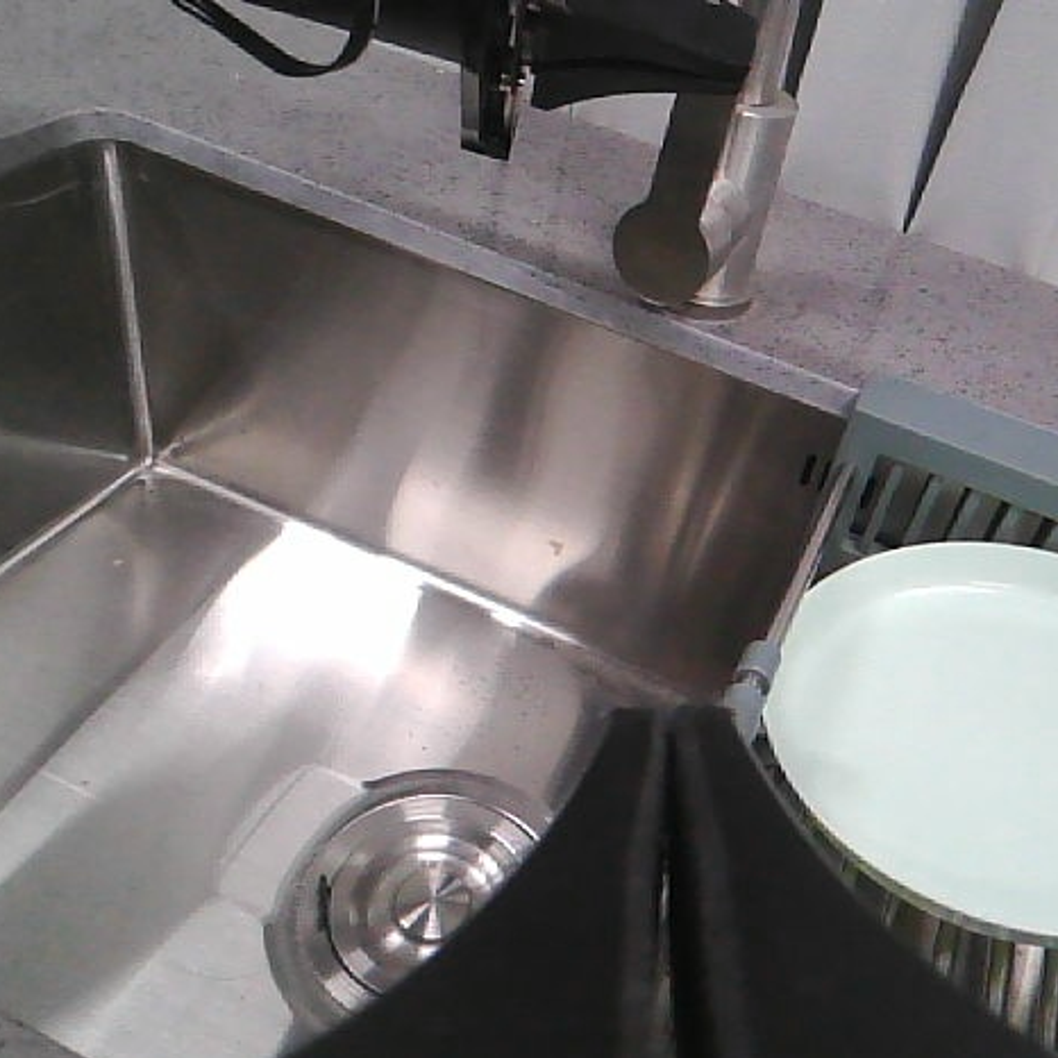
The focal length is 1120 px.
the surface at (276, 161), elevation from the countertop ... 0 mm
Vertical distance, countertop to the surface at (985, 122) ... 67 mm
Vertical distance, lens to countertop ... 247 mm
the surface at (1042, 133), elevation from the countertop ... 70 mm
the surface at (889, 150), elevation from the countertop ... 37 mm
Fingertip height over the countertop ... 148 mm
